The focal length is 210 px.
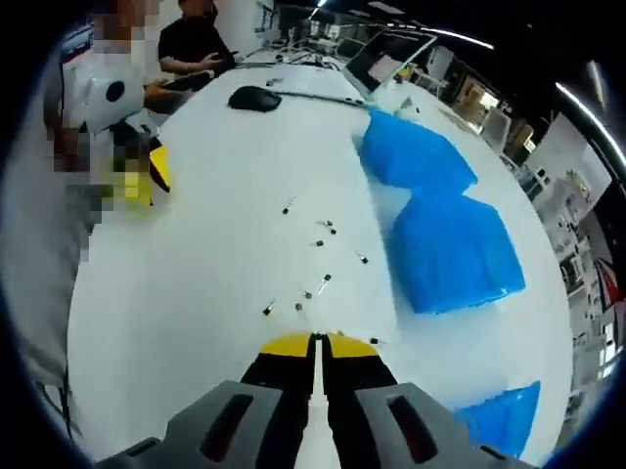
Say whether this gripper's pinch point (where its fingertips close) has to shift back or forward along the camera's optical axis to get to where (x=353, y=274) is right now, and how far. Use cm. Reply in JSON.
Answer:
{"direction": "forward", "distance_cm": 4.8}

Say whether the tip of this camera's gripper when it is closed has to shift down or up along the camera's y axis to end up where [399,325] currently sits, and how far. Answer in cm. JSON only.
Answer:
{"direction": "down", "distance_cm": 2.3}

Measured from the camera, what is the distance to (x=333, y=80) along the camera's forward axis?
472 mm

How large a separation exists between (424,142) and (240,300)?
1.197ft

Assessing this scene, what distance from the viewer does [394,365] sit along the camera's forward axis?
0.14 m

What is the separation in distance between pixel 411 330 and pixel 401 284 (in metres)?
0.04

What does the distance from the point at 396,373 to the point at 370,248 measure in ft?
0.39

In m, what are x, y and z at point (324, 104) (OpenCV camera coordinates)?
(0.011, -0.277, 0.369)

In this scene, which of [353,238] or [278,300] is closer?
[278,300]

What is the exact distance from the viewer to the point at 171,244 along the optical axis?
150 mm

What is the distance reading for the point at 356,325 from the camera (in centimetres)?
15.2

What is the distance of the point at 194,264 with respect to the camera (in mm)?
147

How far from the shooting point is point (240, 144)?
24.1 cm

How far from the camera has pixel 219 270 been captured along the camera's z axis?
0.495ft

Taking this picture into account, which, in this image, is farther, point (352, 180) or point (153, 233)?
point (352, 180)

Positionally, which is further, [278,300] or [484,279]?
[484,279]

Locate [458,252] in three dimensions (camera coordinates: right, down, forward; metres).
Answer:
(0.173, 0.021, 0.215)

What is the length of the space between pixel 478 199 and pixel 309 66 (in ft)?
2.24

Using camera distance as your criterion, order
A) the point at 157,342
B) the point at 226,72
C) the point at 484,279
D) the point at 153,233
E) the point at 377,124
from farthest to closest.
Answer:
the point at 226,72, the point at 377,124, the point at 484,279, the point at 153,233, the point at 157,342

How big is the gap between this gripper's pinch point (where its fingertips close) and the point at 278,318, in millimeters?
45

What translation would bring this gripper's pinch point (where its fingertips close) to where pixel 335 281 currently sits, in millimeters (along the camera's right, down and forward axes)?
(2, -17, 41)

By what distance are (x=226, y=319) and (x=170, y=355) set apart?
5.8 cm

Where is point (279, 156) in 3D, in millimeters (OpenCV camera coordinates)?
(-49, -98, 239)

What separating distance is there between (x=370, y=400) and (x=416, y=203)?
170 mm

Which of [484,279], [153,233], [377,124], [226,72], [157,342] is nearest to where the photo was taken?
[157,342]

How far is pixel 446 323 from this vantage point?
0.17 metres

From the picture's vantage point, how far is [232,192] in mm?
194
